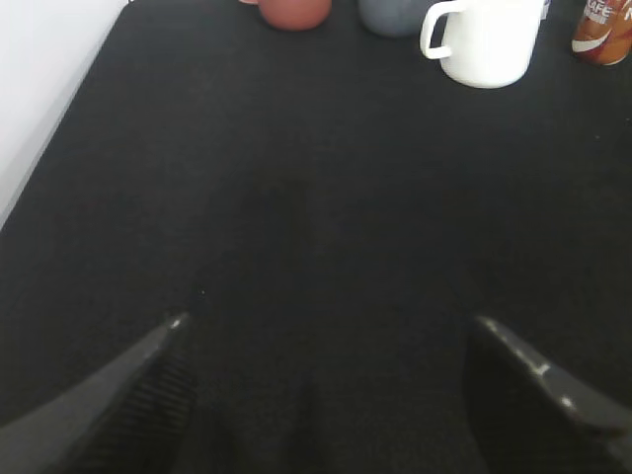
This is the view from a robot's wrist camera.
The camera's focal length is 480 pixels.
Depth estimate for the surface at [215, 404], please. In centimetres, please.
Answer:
I'd estimate 27.6 centimetres.
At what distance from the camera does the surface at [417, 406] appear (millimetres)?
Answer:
Its depth is about 273 millimetres.
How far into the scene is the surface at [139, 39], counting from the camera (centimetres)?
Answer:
55.9 centimetres from the camera.
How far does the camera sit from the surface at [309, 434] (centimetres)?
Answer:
Roughly 26.3 centimetres from the viewpoint.
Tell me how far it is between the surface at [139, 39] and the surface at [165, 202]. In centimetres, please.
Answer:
Around 27.4 centimetres.
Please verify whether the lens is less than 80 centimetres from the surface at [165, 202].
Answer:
Yes.
